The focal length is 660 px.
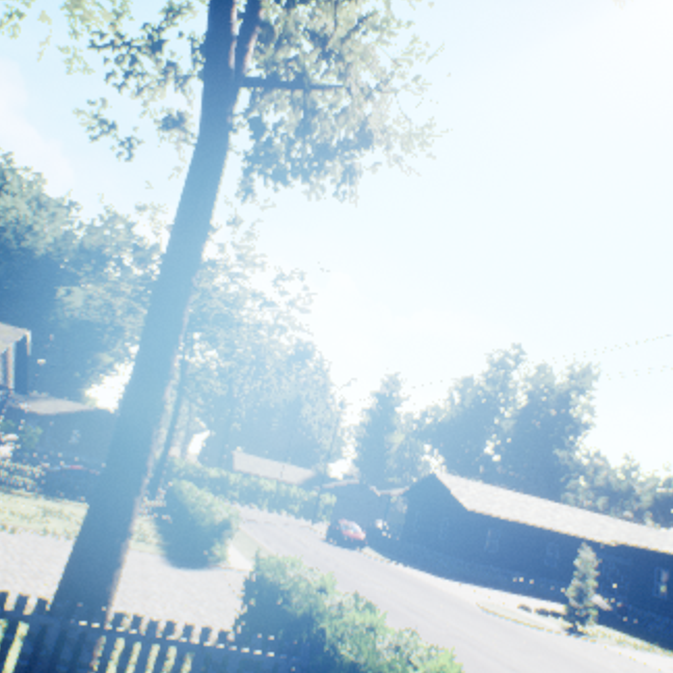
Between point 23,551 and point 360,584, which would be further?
point 360,584

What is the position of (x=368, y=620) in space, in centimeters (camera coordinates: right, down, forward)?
(51, 406, 982)

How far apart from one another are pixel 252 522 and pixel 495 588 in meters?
18.2

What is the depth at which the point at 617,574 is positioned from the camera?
45166mm

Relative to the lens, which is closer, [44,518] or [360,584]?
[44,518]

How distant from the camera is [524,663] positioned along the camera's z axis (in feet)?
63.2

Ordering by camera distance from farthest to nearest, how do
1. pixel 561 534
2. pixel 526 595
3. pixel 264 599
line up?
1. pixel 561 534
2. pixel 526 595
3. pixel 264 599

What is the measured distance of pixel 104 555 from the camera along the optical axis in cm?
931

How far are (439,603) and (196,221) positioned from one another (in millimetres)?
23348

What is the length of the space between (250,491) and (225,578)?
5410 centimetres

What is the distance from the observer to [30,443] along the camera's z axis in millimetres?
70012

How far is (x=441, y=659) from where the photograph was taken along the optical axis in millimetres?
7700

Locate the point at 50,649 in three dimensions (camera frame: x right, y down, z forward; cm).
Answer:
(-348, 383, 874)

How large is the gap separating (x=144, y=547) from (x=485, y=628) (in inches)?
496

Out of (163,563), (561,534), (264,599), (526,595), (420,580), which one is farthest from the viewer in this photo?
(561,534)

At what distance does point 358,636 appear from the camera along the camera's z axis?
27.3ft

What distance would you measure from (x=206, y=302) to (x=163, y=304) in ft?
141

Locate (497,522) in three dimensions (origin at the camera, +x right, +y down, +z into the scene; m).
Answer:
(11.67, 13.13, 47.47)

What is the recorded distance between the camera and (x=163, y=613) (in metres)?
15.4

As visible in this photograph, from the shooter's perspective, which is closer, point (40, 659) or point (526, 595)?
point (40, 659)

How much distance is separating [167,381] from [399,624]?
1452 cm

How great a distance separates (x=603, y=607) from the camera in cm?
3617

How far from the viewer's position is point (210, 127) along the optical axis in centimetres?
1050
